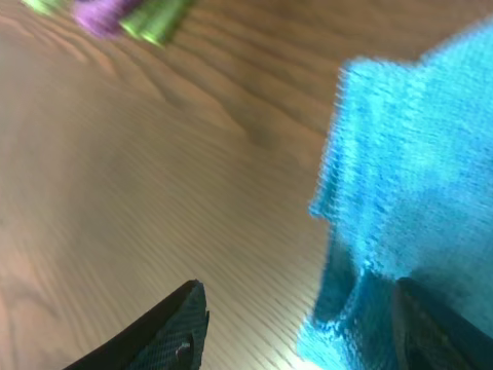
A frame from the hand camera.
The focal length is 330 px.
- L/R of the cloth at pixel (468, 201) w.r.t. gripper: Right
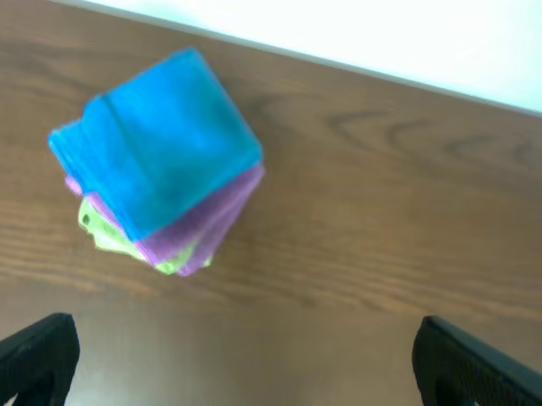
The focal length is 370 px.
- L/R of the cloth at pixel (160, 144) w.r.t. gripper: Left
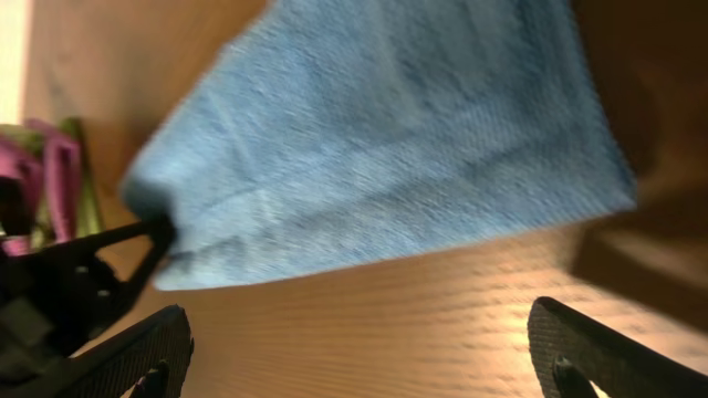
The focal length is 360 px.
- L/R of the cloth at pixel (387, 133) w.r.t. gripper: Right
